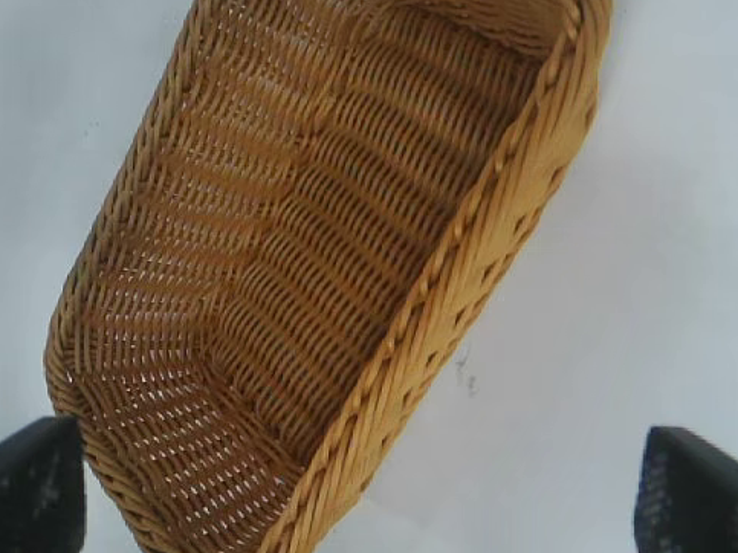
which is deeper pixel (313,252) or pixel (585,330)
Tell me briefly.
Answer: pixel (313,252)
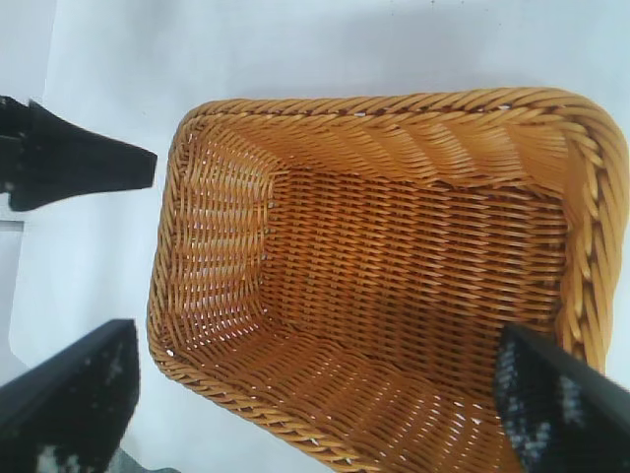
which is deeper pixel (59,83) or pixel (295,52)
Tell me briefly.
Answer: pixel (59,83)
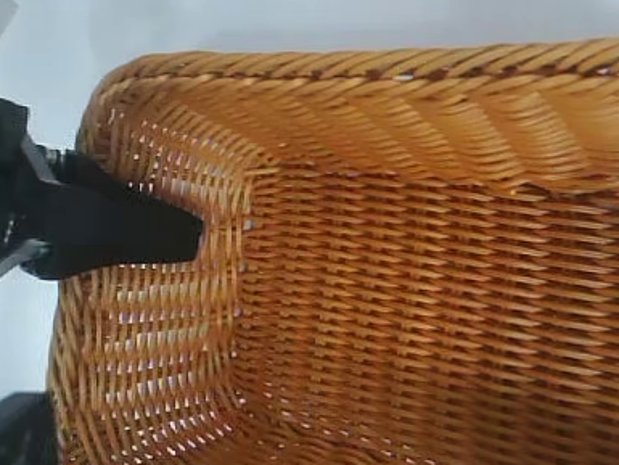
which is deeper pixel (26,375) or pixel (315,176)
Tell me briefly.
Answer: pixel (26,375)
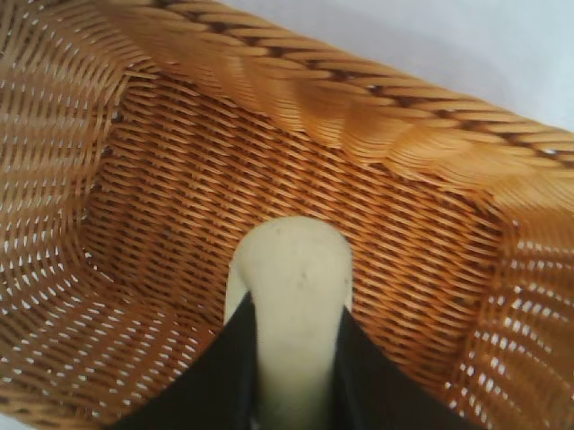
which is deeper pixel (273,53) or pixel (188,98)
Tell me briefly.
Answer: pixel (188,98)
